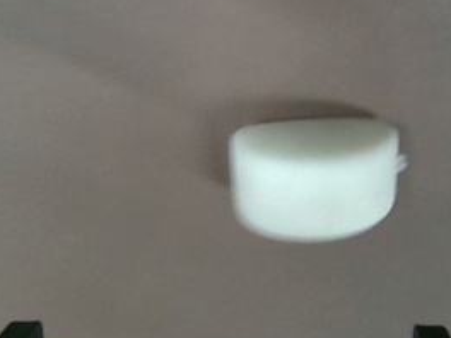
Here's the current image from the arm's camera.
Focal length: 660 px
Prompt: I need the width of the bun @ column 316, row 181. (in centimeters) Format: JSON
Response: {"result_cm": 6.5}

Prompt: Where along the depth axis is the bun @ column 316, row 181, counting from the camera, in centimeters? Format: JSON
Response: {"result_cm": 23.7}

